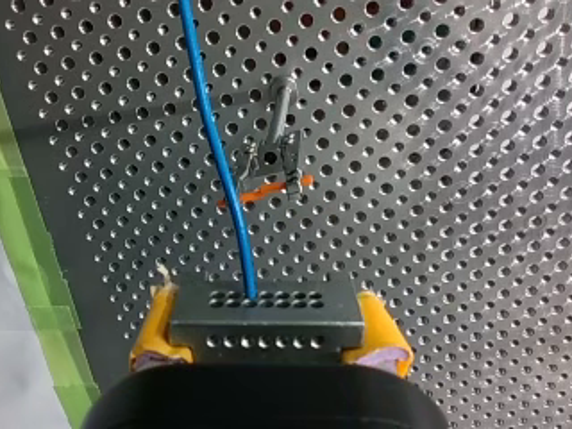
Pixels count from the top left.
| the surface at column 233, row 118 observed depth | 14.5 in. |
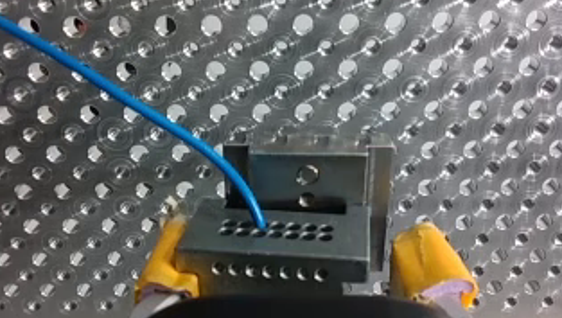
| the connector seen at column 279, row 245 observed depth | 4.5 in. |
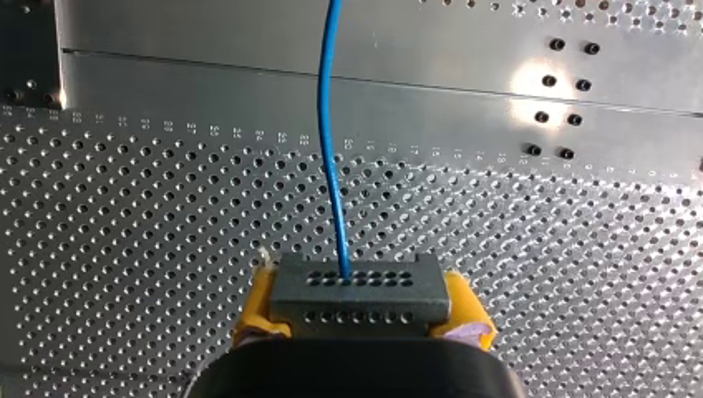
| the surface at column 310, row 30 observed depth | 16.4 in. |
